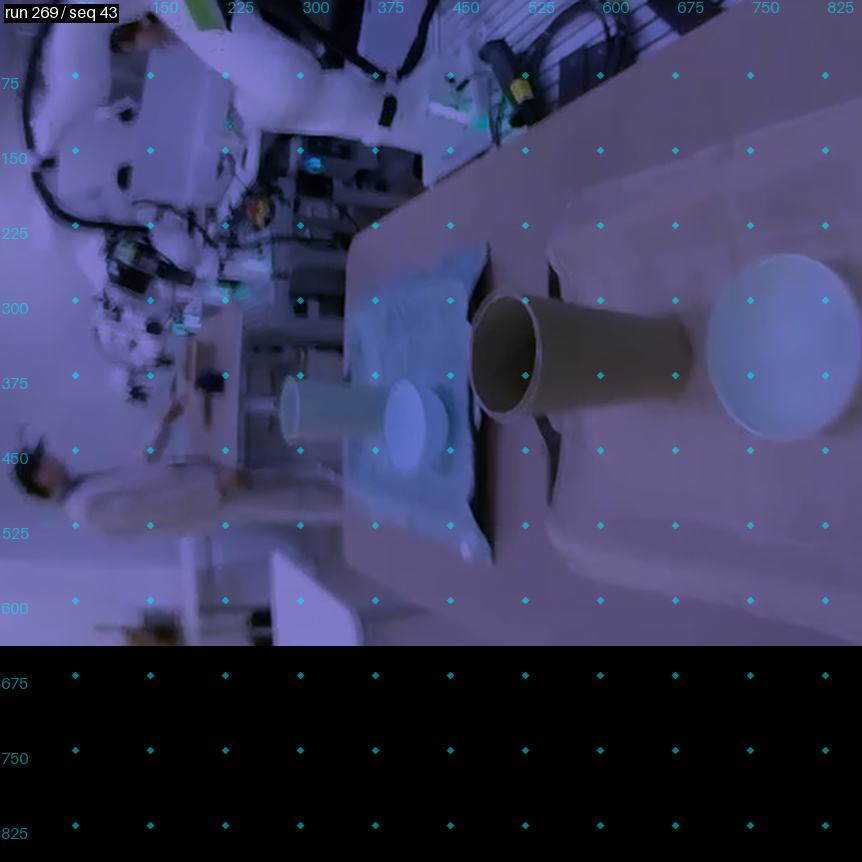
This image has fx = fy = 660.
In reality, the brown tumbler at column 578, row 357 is 8 centimetres wide.
